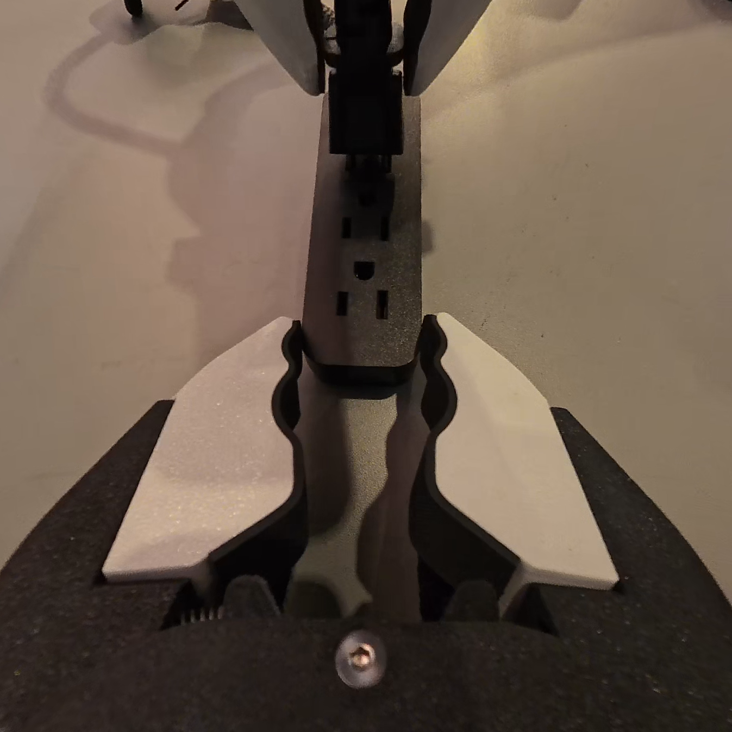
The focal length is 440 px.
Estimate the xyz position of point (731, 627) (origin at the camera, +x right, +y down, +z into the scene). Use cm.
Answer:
(4.7, 3.4, 5.8)

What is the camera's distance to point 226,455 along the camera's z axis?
80mm

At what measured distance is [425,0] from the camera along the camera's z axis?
105 millimetres

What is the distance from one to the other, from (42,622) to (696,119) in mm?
271

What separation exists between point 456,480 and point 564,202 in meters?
0.150

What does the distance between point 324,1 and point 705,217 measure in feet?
0.679

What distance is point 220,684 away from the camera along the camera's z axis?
0.048 m

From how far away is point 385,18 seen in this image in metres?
0.110

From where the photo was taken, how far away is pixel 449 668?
5.0cm

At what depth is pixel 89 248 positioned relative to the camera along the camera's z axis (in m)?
0.175

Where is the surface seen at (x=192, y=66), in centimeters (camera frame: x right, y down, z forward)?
(-8.4, -14.5, 20.6)

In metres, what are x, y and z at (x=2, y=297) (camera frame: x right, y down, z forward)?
(-0.141, -0.027, 0.169)

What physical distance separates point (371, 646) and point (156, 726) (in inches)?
0.91

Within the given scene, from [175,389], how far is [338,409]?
5.9cm

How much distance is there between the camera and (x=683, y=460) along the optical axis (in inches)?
5.75

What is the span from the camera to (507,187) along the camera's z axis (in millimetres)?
181

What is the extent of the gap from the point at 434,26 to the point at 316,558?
15.2 cm

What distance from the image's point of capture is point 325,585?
137 millimetres
